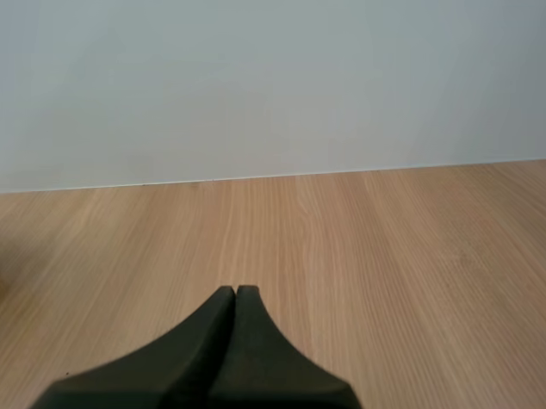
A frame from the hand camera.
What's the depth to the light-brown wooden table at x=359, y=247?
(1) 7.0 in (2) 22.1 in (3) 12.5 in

3

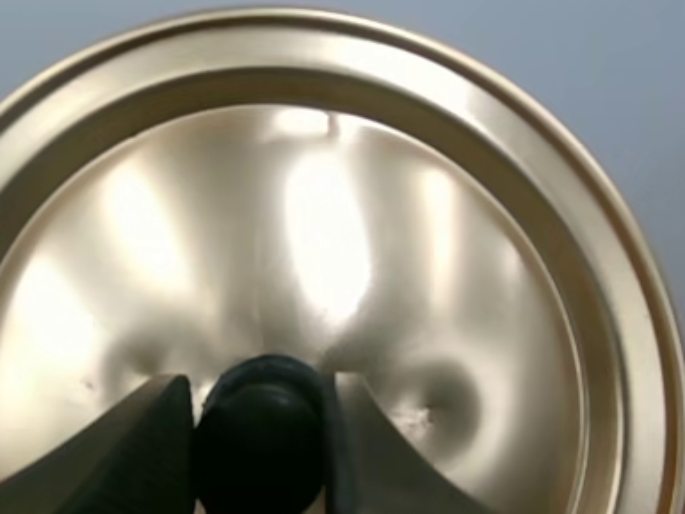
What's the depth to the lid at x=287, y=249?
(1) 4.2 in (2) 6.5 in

2

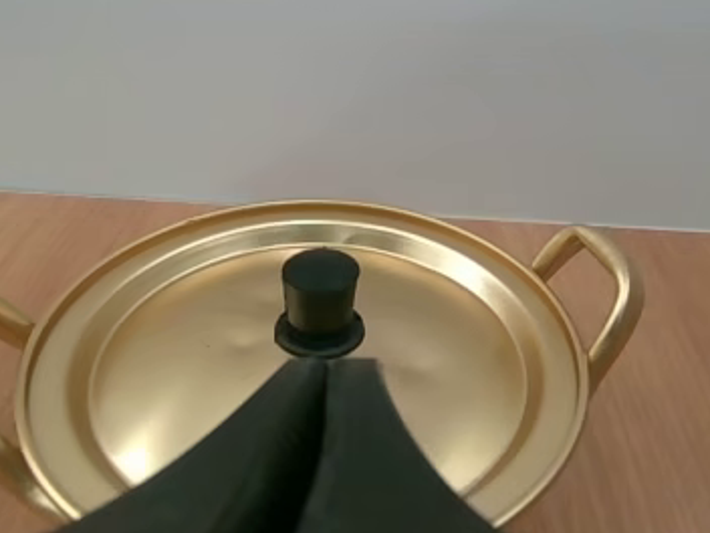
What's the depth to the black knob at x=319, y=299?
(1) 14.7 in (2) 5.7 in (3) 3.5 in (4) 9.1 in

4

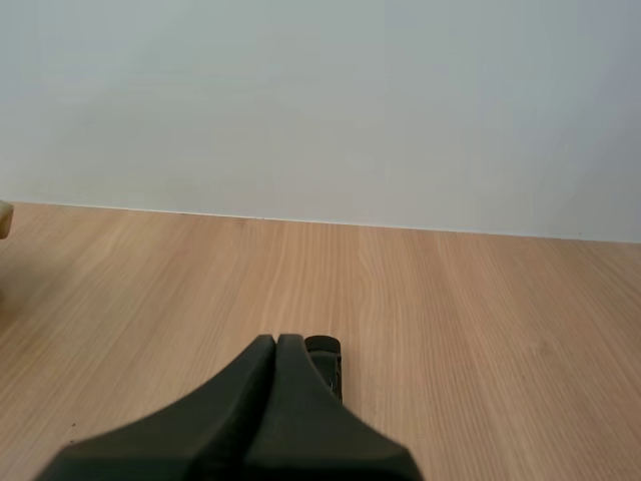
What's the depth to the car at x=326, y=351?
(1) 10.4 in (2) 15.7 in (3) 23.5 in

1

